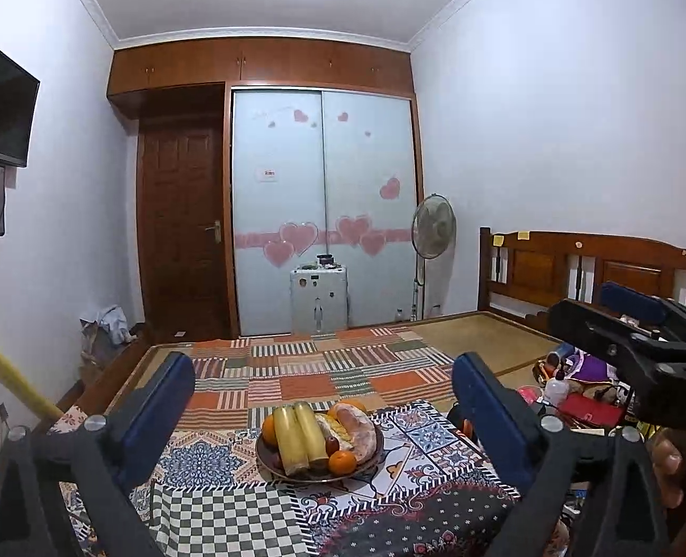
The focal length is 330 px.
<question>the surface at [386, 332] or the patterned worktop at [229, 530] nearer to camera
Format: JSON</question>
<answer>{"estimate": "patterned worktop at [229, 530]"}</answer>
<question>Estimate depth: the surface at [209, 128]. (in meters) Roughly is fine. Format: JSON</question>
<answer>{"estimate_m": 2.56}</answer>
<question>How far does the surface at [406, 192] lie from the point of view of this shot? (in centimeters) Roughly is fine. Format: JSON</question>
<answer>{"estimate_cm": 251}</answer>
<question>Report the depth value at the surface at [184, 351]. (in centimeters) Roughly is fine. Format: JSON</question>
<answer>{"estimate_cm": 134}</answer>
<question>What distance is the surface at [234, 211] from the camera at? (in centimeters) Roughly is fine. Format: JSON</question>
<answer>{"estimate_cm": 220}</answer>
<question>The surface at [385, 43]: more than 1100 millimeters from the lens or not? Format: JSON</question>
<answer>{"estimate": true}</answer>
